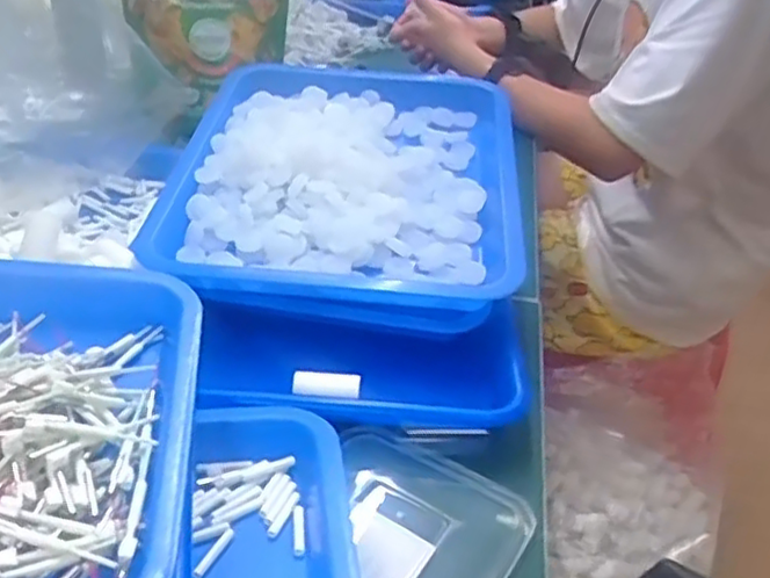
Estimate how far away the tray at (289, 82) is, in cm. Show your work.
Opposite edges: (133, 244), (526, 259)
Physical size ≈ 32.0 cm
Size in pixels = sqrt((526 - 133)^2 + (259 - 244)^2) = 393 px
Focal length ≈ 760 px
Depth = focal length * physical size / size in pixels = 760 * 32.0 / 393 = 61.9 cm
